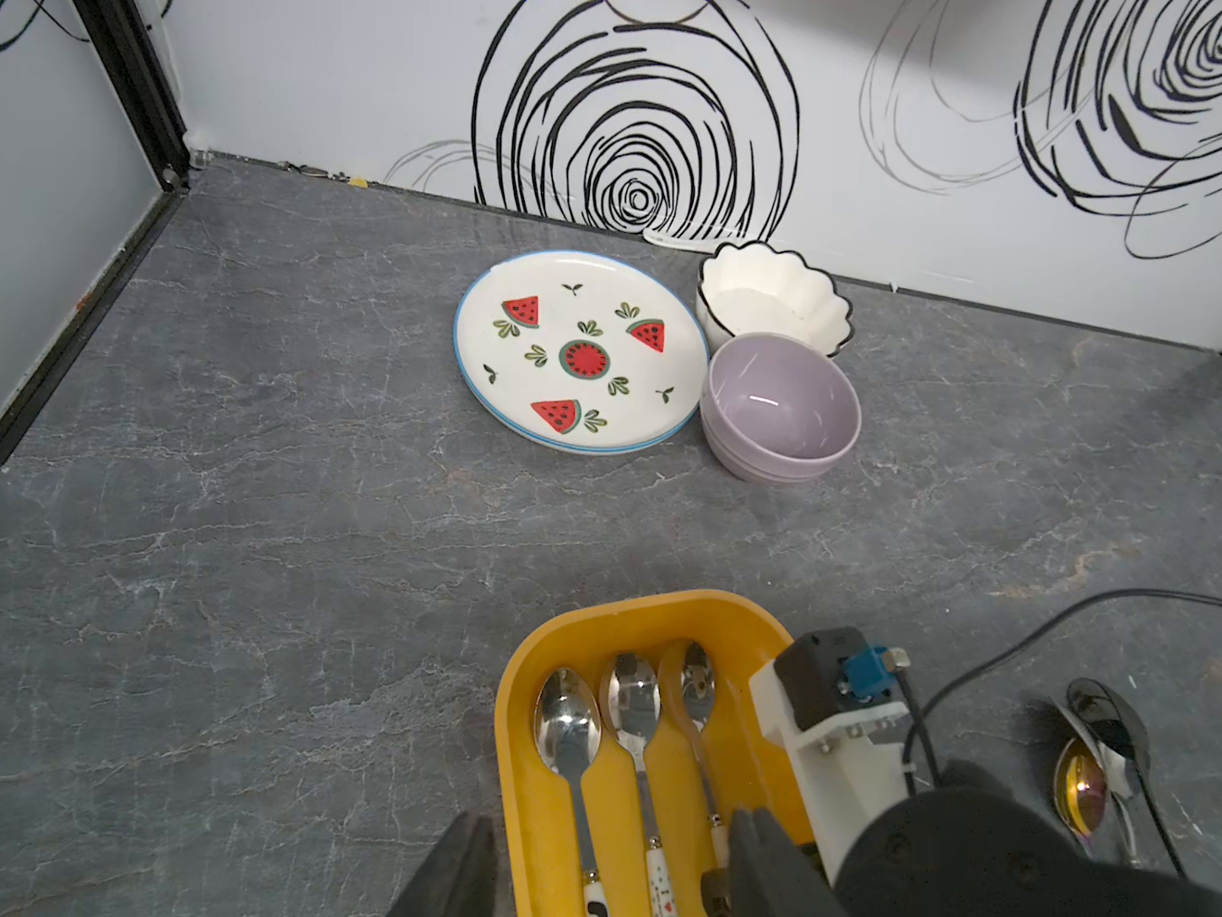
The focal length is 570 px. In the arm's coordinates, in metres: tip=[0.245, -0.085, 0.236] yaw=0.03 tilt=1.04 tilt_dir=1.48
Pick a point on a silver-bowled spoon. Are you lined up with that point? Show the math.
Silver-bowled spoon: pixel (696, 663)
Spot straight below the gripper: (529, 868)
Offset right in the image ≈ 0.095 m
Offset up in the image ≈ 0.100 m
Image right, in the arm's axes = (cos(yaw), sin(yaw)) = (cos(0.03), sin(0.03)) = (1.000, 0.030)
Image up, in the arm's axes = (-sin(yaw), cos(yaw)) = (-0.030, 1.000)
Move = offset right × image right + offset up × image up = 0.095 × (1.000, 0.030) + 0.100 × (-0.030, 1.000) = (0.092, 0.103) m
Goal = tip + move = (0.245, -0.085) + (0.092, 0.103) = (0.337, 0.018) m
Distance to move = √(0.092² + 0.103²) = 0.138 m
Lined up (within 0.02 m)? 0.138 ≥ 0.02, so no
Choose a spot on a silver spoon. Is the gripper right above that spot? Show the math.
Silver spoon: pixel (567, 712)
Spot straight below the gripper: (529, 868)
Offset right in the image ≈ 0.019 m
Offset up in the image ≈ 0.071 m
Image right, in the arm's axes = (cos(yaw), sin(yaw)) = (cos(0.03), sin(0.03)) = (1.000, 0.030)
Image up, in the arm's axes = (-sin(yaw), cos(yaw)) = (-0.030, 1.000)
Move = offset right × image right + offset up × image up = 0.019 × (1.000, 0.030) + 0.071 × (-0.030, 1.000) = (0.017, 0.072) m
Goal = tip + move = (0.245, -0.085) + (0.017, 0.072) = (0.262, -0.013) m
Distance to move = √(0.017² + 0.072²) = 0.074 m
Lined up (within 0.02 m)? 0.074 ≥ 0.02, so no
